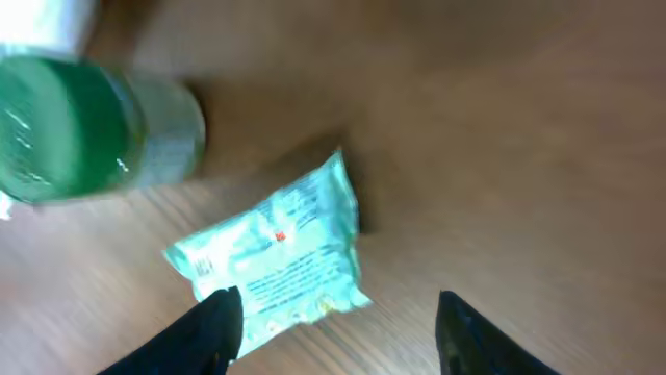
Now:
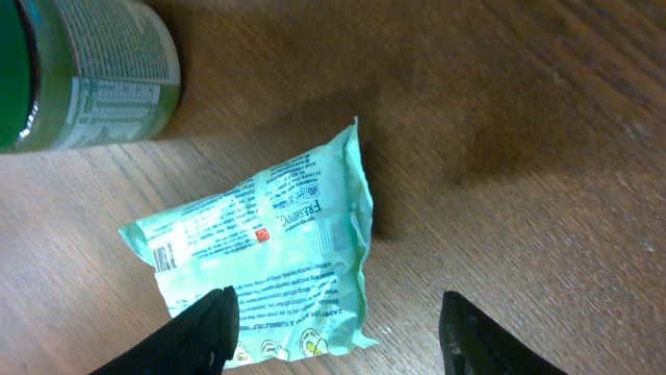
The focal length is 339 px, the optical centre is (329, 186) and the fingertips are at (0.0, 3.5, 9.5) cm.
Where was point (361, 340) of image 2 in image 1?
[358, 297]
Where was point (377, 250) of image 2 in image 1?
[364, 240]
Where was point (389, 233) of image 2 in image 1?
[373, 227]
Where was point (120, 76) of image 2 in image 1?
[172, 135]
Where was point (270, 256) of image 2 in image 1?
[287, 250]
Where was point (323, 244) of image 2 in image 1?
[324, 232]
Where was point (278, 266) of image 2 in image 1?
[294, 255]
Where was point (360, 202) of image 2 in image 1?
[347, 203]
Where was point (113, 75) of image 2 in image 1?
[168, 134]
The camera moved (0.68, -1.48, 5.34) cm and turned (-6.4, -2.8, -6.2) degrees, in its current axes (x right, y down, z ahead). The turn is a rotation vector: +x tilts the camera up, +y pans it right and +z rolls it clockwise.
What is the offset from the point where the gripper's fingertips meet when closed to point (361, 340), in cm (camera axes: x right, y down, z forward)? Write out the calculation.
Same point in image 1: (358, 297)
Lens distortion: small
Corrected for the turn = (358, 297) rotated by (6.4, 2.8, 6.2) degrees = (364, 260)
Parallax in y = 260 - 340 = -80 px
Pixels from centre = 260 - 186 = 74 px
Depth = (focal length * move down - pixels from centre * move ahead) / parallax = (339 * (-1.48) - 74 * 5.34) / (-80) = (-501.72 - 395.16) / (-80) = -896.88 / (-80) = 11.2 cm
Right of the camera = (x - centre x) * depth / focal length = (361 - 329) * 11.2 / 339 = 1.1 cm
Down from the camera = (y - centre y) * depth / focal length = (340 - 186) * 11.2 / 339 = 5.1 cm
From the fingertips = (right, down, depth) - fingertips = (1.1, 5.1, 11.2) - (0.0, 3.5, 9.5) = (1.1, 1.6, 1.7) cm
If I closed now, would that point be between the fingertips? no
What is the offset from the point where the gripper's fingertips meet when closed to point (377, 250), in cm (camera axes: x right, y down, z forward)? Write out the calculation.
Same point in image 1: (364, 240)
Lens distortion: small
Corrected for the turn = (364, 240) rotated by (6.4, 2.8, 6.2) degrees = (376, 206)
Parallax in y = 206 - 250 = -44 px
Pixels from centre = 206 - 186 = 20 px
Depth = (focal length * move down - pixels from centre * move ahead) / parallax = (339 * (-1.48) - 20 * 5.34) / (-44) = (-501.72 - 106.8) / (-44) = -608.52 / (-44) = 13.8 cm
Right of the camera = (x - centre x) * depth / focal length = (377 - 329) * 13.8 / 339 = 2.0 cm
Down from the camera = (y - centre y) * depth / focal length = (250 - 186) * 13.8 / 339 = 2.6 cm
From the fingertips = (right, down, depth) - fingertips = (2.0, 2.6, 13.8) - (0.0, 3.5, 9.5) = (2.0, -0.9, 4.3) cm
If I closed now, would that point be between the fingertips? no
